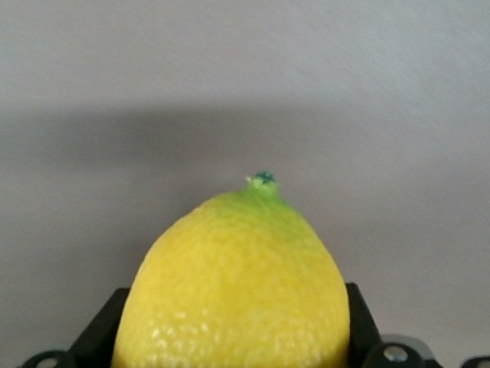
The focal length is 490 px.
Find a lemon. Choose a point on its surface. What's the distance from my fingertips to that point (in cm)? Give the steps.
Where the fingertips would meet: at (236, 302), depth: about 16.4 cm
Lemon: at (233, 334), depth: about 11.1 cm
Forward = object depth - fingertip depth = 11.1 - 16.4 = -5.3 cm
Right of the fingertips: about 0.3 cm
Down from the fingertips: about -1.2 cm
Straight-line distance = sqrt(forward^2 + right^2 + down^2) = sqrt((-5.3)^2 + 0.3^2 + (-1.2)^2) = 5.4 cm
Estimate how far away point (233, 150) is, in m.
0.242
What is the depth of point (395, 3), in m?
0.232
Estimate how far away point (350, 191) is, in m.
0.240
